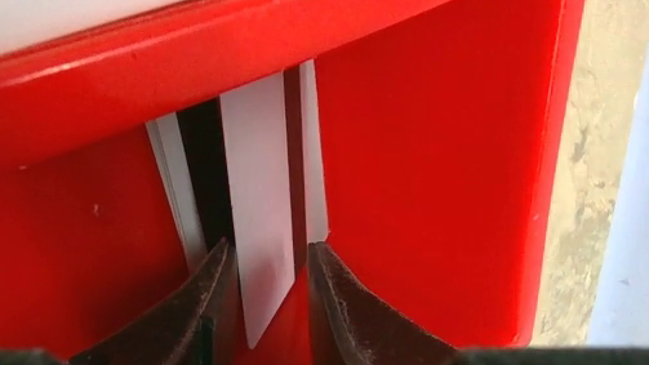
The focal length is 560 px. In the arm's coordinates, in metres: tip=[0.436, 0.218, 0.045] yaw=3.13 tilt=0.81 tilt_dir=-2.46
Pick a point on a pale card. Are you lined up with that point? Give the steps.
Pale card: at (262, 185)
Where the gripper would land if lowered vertically: (232, 226)
Offset right in the image ~ 0.011 m
Offset up in the image ~ 0.009 m
Image right, in the arm's axes = (cos(yaw), sin(yaw)) = (cos(3.13), sin(3.13)) = (-1.000, 0.012)
Image up, in the arm's axes = (-sin(yaw), cos(yaw)) = (-0.012, -1.000)
Move = offset right * image right + offset up * image up = 0.011 * (-1.000, 0.012) + 0.009 * (-0.012, -1.000) = (-0.011, -0.009) m
Target = tip + move = (0.436, 0.218) + (-0.011, -0.009) = (0.425, 0.209) m
Length of the move = sqrt((-0.011)**2 + (-0.009)**2) = 0.014 m
Lined up (within 0.02 m)? 0.014 < 0.02, so yes
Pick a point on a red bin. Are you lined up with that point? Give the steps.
Red bin: at (443, 133)
Where the gripper would land if lowered vertically: (232, 226)
Offset right in the image ~ 0.039 m
Offset up in the image ~ 0.030 m
Image right, in the arm's axes = (cos(yaw), sin(yaw)) = (cos(3.13), sin(3.13)) = (-1.000, 0.012)
Image up, in the arm's axes = (-sin(yaw), cos(yaw)) = (-0.012, -1.000)
Move = offset right * image right + offset up * image up = 0.039 * (-1.000, 0.012) + 0.030 * (-0.012, -1.000) = (-0.039, -0.030) m
Target = tip + move = (0.436, 0.218) + (-0.039, -0.030) = (0.397, 0.188) m
Length of the move = sqrt((-0.039)**2 + (-0.030)**2) = 0.049 m
Lined up (within 0.02 m)? 0.049 >= 0.02, so no
